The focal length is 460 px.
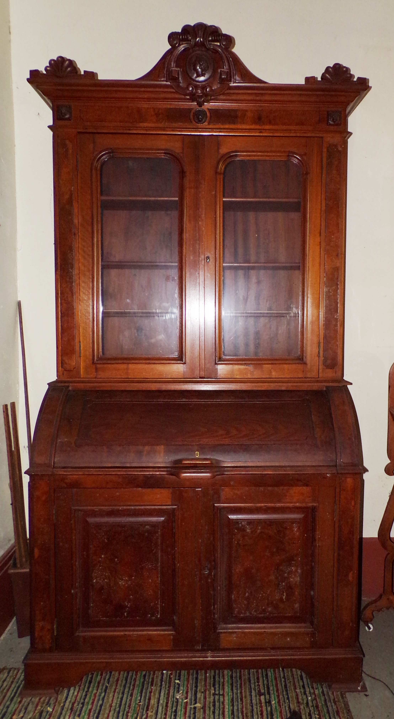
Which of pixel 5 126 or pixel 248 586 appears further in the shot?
pixel 5 126

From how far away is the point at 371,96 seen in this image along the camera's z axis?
223cm

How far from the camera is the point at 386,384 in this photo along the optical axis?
236 centimetres

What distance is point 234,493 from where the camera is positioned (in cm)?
173

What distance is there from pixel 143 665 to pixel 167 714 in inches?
6.9

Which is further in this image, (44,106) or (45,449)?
(44,106)

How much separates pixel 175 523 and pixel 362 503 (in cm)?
73

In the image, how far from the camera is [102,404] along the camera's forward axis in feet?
6.07

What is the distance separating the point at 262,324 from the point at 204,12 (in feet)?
5.03

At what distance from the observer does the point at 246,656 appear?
1746 mm

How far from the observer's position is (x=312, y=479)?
1729 millimetres

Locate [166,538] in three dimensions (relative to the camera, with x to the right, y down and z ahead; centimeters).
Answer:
(-12, 68, 175)

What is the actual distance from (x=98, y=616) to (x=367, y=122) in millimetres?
2504

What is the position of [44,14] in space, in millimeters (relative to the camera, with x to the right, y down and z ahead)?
(-720, -1625, 2168)

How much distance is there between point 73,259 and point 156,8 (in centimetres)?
133

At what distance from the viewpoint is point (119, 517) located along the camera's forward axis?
5.69 feet

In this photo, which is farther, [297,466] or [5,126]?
[5,126]

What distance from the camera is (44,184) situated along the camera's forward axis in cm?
223

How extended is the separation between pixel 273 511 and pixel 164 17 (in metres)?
2.28

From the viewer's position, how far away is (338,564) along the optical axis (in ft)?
5.71

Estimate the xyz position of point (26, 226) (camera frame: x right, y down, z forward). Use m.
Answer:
(-0.84, -0.65, 2.26)
